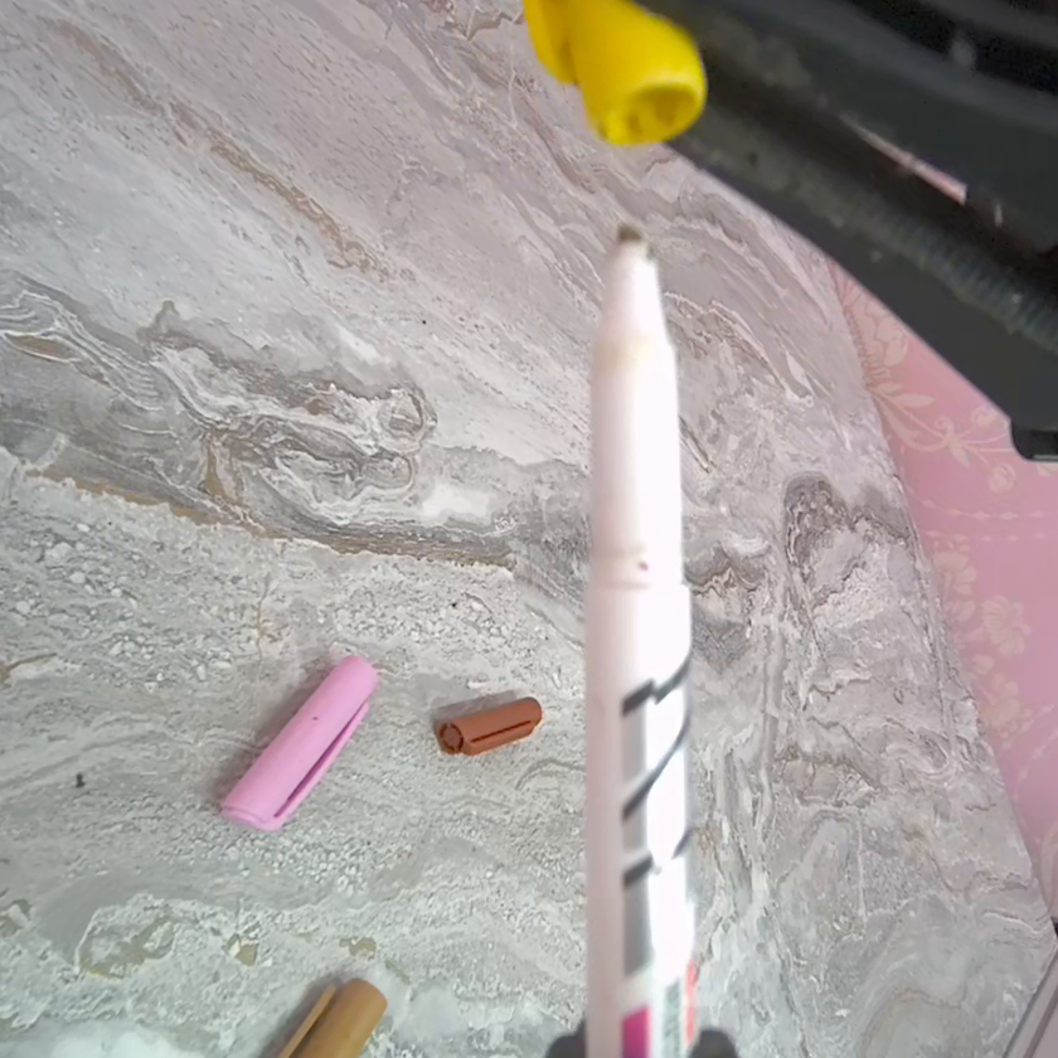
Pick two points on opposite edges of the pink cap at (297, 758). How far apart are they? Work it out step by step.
Real size: about 5.6 cm
Opposite edges: (244, 824), (372, 666)
Size in the image = sqrt((372 - 244)^2 + (824 - 666)^2) = 203 px
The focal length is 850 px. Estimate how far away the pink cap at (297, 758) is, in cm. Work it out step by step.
Distance = focal length * real size / size in the image = 850 * 5.6 / 203 = 23.4 cm
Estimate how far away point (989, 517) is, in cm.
75.1
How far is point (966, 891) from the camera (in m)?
0.58
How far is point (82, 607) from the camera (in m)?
0.22
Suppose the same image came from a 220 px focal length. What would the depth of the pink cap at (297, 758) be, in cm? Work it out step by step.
Distance = focal length * real size / size in the image = 220 * 5.6 / 203 = 6.1 cm
